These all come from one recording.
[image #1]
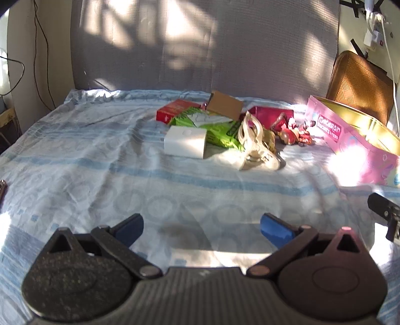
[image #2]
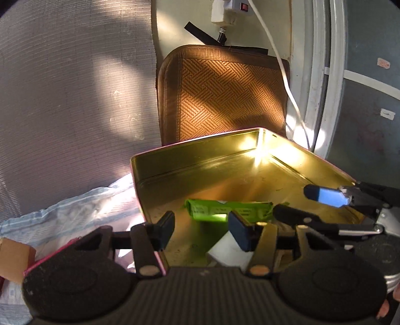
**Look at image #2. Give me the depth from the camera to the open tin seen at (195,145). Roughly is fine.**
368 millimetres.

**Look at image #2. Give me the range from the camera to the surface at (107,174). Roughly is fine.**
318 millimetres.

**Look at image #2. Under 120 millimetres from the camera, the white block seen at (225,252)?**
No.

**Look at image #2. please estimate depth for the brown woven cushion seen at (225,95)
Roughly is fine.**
344 millimetres.

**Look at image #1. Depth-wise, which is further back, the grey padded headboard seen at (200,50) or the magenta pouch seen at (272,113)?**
The grey padded headboard.

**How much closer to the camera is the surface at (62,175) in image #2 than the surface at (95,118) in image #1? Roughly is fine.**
83 millimetres.

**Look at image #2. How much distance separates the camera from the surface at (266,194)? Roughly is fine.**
326 millimetres.

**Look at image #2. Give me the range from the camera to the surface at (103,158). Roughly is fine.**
301 millimetres.

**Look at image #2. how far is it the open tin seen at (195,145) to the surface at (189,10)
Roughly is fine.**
270 millimetres.

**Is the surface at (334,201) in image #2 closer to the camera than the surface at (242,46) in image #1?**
Yes.

